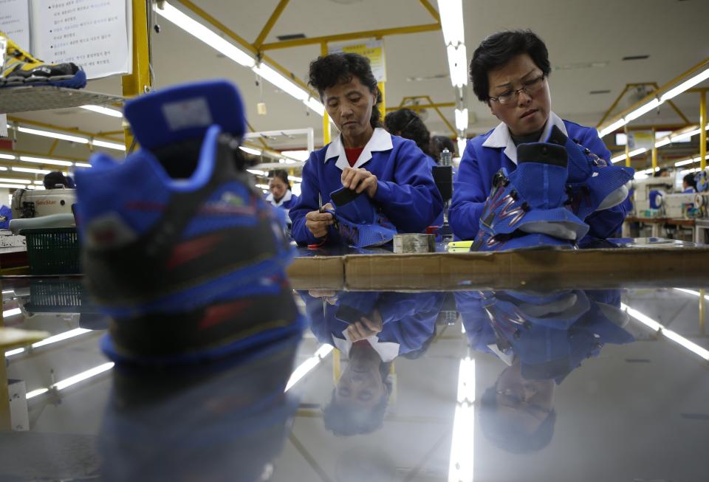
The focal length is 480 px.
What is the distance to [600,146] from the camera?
4.66 ft

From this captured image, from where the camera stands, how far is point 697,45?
24.8 feet

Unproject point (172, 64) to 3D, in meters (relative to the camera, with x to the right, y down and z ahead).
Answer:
(-2.83, -2.75, 7.50)

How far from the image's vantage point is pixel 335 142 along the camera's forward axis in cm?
202

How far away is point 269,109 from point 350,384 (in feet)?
35.5

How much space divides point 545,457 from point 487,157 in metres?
1.38

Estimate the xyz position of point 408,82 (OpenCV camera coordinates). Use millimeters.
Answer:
(1012, -3000, 9102)

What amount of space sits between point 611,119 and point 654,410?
11.1 m

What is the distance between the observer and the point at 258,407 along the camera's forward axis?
350 millimetres

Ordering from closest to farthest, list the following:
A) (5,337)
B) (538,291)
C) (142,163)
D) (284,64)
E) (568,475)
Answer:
(568,475), (142,163), (5,337), (538,291), (284,64)

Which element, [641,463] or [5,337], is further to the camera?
[5,337]

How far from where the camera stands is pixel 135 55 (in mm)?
1753

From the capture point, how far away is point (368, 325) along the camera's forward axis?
2.14 ft

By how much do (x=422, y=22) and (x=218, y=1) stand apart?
2.69 meters

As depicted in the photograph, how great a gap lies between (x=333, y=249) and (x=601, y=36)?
23.6 feet

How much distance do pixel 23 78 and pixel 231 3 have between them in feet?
16.0

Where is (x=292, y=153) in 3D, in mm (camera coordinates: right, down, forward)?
(-1858, -2595, 14344)

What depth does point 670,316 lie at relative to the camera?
0.67 m

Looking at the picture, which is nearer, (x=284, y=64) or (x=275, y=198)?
(x=275, y=198)

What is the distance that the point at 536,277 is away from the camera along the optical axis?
999 mm

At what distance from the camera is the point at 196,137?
1.48 ft

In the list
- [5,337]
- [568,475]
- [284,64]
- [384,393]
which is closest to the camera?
[568,475]

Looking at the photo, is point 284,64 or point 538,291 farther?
point 284,64
